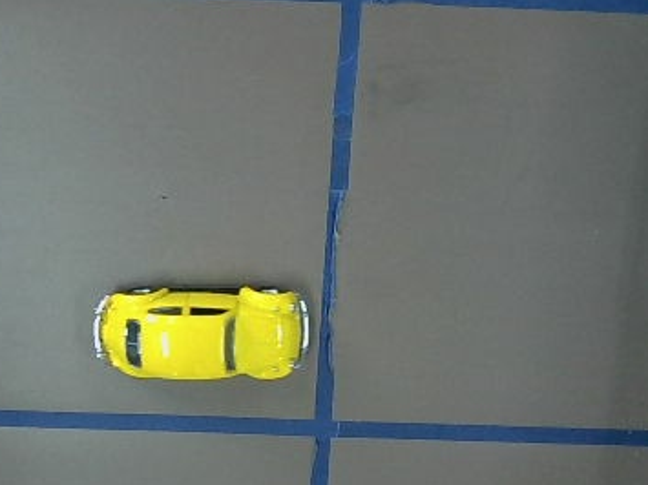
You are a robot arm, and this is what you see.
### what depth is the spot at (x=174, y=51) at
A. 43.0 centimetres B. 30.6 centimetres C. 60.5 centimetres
A. 43.0 centimetres

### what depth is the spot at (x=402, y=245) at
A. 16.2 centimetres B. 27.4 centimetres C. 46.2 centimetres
C. 46.2 centimetres

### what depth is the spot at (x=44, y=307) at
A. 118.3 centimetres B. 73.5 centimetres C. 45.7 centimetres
C. 45.7 centimetres

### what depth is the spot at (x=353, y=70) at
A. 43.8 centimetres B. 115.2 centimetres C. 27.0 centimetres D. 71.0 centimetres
A. 43.8 centimetres

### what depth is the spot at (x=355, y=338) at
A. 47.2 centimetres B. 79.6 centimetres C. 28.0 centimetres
A. 47.2 centimetres

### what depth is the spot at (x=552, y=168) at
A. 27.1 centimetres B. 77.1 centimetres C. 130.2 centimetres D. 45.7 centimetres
D. 45.7 centimetres

